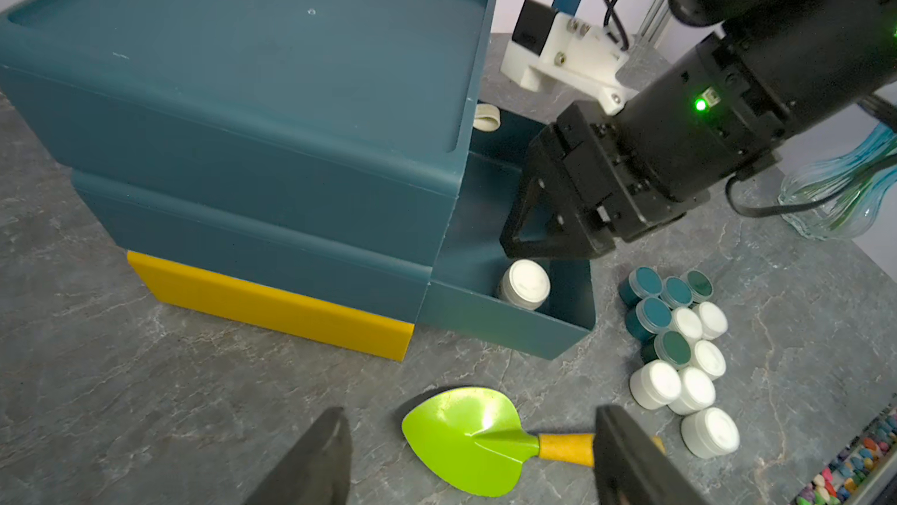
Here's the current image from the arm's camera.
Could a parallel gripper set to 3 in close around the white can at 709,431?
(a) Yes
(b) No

a

